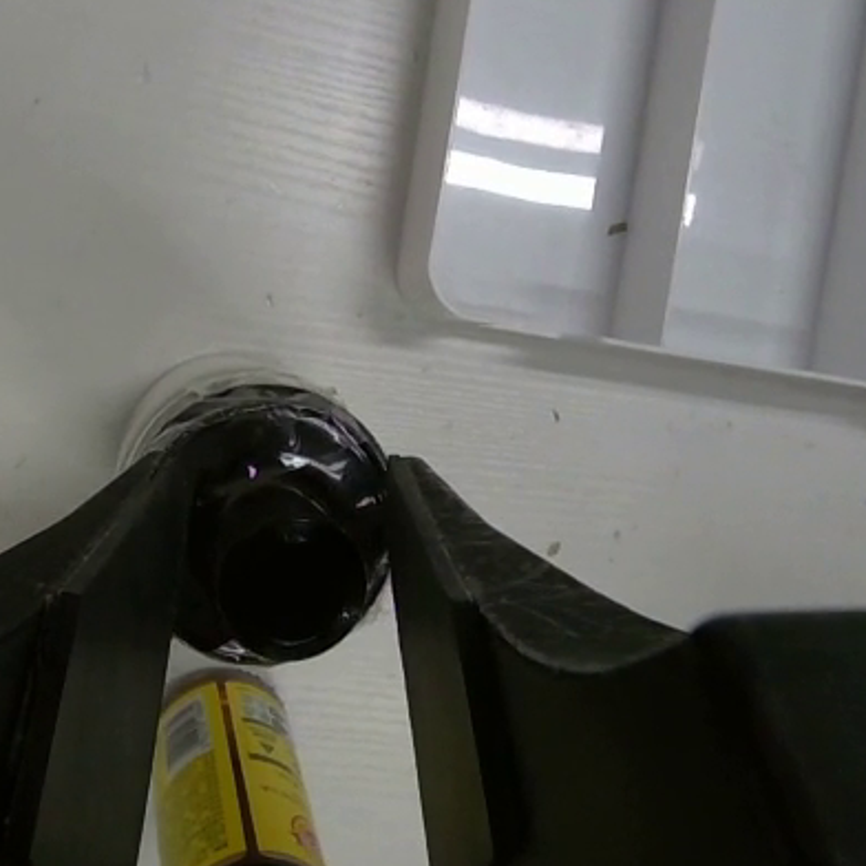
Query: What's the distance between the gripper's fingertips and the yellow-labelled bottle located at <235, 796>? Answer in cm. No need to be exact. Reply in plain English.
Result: I'd put it at 11 centimetres.
